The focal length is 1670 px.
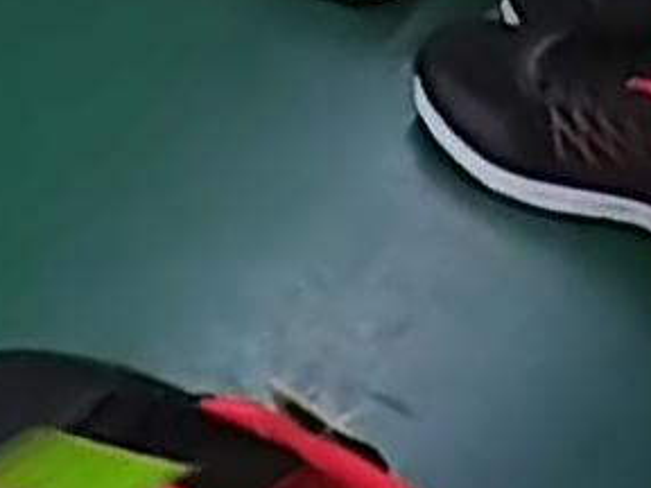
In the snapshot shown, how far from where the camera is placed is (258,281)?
3.269ft

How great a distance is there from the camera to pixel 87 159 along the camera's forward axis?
3.688 feet

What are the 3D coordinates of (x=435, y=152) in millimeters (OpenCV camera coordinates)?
(64, -54, 984)

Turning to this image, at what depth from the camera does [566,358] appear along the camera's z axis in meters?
1.03

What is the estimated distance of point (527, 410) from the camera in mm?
1065

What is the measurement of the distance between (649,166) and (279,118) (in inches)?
10.53

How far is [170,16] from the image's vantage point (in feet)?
3.63

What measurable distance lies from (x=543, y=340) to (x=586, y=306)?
0.143ft

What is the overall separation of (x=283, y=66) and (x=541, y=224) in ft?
0.68

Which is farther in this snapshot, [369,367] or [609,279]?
[609,279]

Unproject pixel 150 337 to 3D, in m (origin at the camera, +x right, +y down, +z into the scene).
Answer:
(-0.102, 0.056, 1.004)

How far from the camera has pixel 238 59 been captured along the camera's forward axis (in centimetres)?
109.1

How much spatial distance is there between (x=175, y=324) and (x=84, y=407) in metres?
0.22

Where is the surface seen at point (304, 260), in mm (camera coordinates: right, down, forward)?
(-12, 10, 983)

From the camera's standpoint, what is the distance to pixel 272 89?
1078 millimetres

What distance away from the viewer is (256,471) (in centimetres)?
77.4

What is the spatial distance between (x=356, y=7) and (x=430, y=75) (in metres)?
0.12

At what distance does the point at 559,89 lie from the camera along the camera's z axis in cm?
91.8

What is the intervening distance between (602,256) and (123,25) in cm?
36.0
